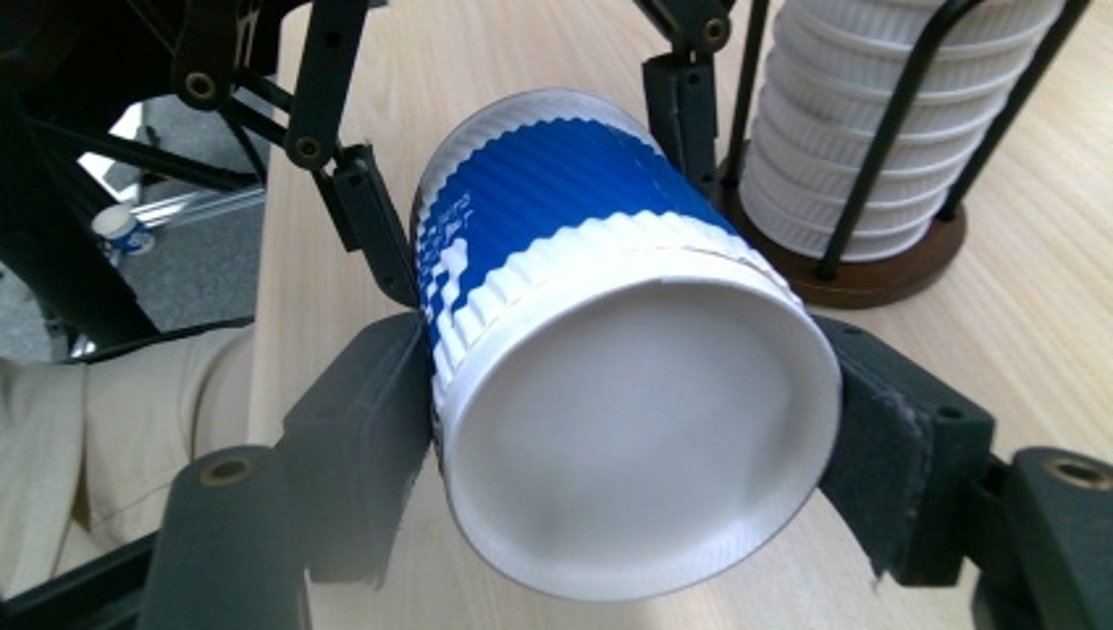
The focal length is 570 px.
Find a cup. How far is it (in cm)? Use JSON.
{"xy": [636, 368], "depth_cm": 7.4}
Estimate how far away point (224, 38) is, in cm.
10.8
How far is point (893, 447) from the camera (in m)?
0.073
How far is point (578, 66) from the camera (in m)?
0.356
